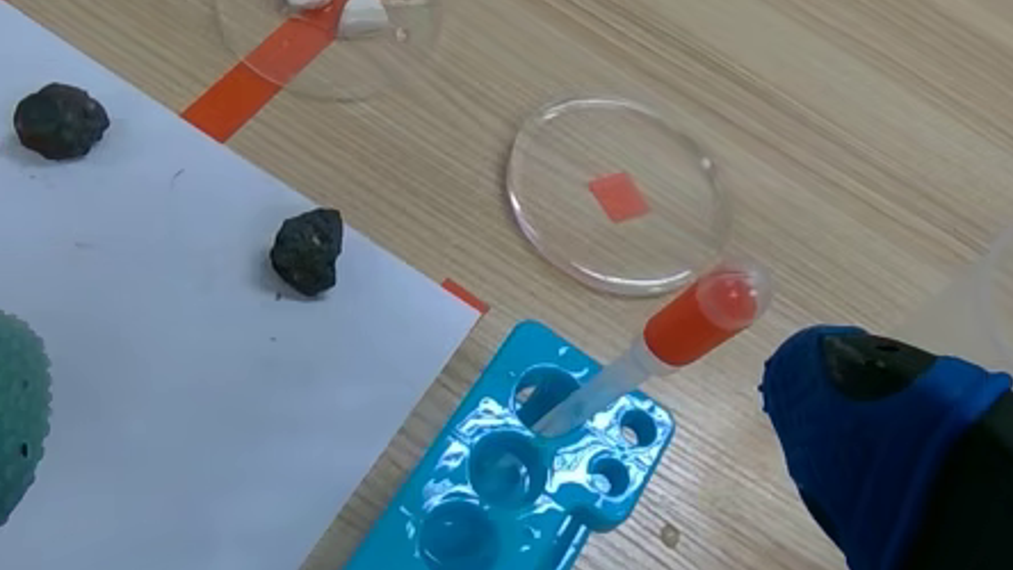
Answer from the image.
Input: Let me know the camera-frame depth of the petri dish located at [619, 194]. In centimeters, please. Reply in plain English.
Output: The picture puts the petri dish located at [619, 194] at a depth of 35.5 centimeters.
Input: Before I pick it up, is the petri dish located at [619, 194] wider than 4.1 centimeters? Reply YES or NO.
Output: YES
